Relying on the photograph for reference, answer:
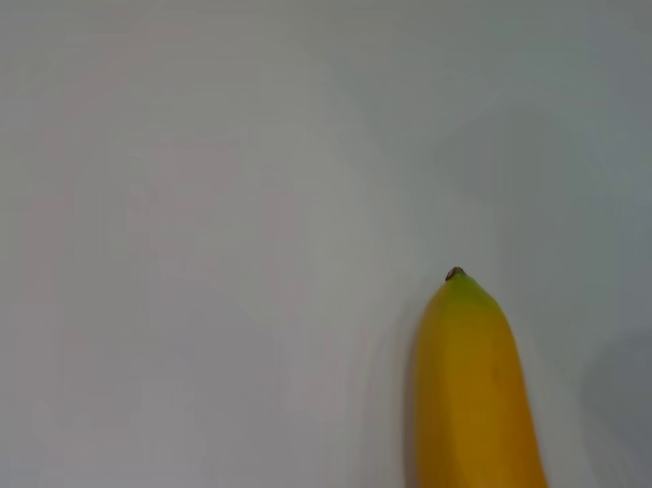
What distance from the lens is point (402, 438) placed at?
0.22 metres

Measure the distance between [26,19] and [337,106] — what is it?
17.9 cm

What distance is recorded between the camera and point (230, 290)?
249mm

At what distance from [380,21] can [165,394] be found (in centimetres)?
28.8

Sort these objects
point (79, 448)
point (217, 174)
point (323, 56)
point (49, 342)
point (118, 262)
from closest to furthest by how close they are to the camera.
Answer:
point (79, 448)
point (49, 342)
point (118, 262)
point (217, 174)
point (323, 56)

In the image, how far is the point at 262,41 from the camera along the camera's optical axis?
14.57 inches

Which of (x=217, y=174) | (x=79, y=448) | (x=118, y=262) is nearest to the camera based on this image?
(x=79, y=448)

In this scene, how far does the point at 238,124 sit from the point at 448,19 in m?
0.19

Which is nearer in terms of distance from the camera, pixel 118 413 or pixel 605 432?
pixel 118 413

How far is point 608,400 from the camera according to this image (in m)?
0.24

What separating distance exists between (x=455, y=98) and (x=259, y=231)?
0.522ft

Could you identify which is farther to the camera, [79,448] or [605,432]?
[605,432]

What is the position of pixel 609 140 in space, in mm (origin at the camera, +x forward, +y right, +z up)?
(359, 161, 59)

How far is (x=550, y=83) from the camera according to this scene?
1.276 feet

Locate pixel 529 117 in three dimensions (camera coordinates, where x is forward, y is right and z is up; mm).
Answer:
(361, 116, 73)

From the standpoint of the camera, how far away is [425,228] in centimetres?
28.9

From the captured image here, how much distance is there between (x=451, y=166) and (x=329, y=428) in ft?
0.53

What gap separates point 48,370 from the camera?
0.21 meters

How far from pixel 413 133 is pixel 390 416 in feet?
0.55

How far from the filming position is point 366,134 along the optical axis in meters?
0.33

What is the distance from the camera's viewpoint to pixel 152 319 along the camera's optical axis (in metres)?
0.23

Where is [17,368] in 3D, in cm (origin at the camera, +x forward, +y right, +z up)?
(21.4, -10.6, -4.3)

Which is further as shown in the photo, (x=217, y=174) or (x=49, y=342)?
(x=217, y=174)
